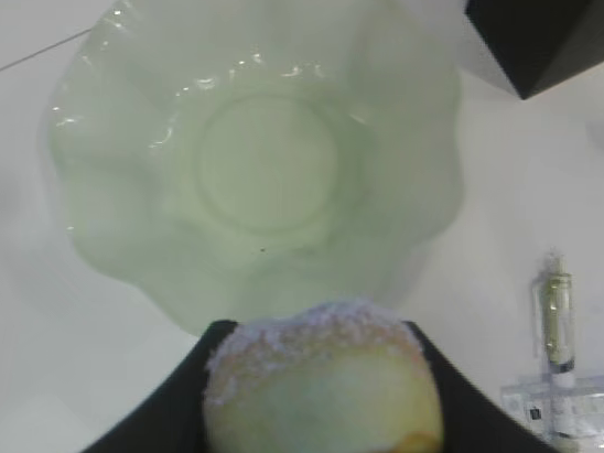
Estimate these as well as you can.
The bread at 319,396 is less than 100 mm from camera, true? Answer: yep
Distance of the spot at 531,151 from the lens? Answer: approx. 330 mm
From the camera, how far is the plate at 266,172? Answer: approx. 330 mm
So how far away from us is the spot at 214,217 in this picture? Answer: approx. 328 mm
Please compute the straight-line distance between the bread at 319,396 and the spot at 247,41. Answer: approx. 292 mm
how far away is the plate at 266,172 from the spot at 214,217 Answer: approx. 42 mm
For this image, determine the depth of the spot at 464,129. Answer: approx. 336 mm
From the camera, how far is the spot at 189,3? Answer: approx. 314 mm
